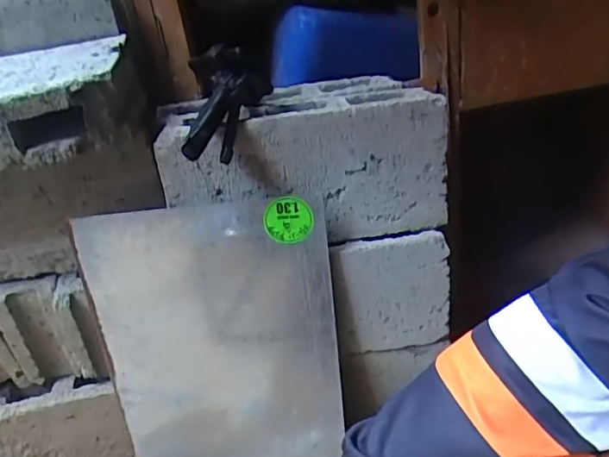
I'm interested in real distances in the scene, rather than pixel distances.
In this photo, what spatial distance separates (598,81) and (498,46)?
245mm

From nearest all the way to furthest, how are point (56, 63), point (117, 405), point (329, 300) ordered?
point (56, 63) → point (329, 300) → point (117, 405)

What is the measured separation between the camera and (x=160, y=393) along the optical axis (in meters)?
0.850

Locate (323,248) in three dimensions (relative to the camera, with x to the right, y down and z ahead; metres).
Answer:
(0.029, 0.030, 0.782)

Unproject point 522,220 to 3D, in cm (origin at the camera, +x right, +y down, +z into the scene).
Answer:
(47.0, -1.8, 114.0)

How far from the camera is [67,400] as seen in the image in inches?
33.86

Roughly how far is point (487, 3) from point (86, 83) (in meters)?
0.659

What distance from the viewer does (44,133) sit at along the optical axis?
64.4cm

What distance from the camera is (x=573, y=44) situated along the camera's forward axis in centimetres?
96.4

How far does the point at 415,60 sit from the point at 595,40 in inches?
12.74

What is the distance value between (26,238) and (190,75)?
0.352m

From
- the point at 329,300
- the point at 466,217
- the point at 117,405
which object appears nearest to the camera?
the point at 329,300

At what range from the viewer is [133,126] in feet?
2.301

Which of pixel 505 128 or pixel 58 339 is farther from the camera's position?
pixel 505 128

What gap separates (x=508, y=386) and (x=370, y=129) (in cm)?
48.0

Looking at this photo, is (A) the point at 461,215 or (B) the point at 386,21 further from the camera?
(A) the point at 461,215

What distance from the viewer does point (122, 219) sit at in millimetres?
720

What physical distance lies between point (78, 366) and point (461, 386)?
28.49 inches

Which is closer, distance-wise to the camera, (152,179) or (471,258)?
(152,179)

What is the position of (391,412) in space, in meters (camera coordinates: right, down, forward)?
(0.057, 0.120, 0.345)

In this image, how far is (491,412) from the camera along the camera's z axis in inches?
11.89

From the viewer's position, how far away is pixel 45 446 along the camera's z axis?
0.897 meters

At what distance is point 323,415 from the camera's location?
34.67 inches
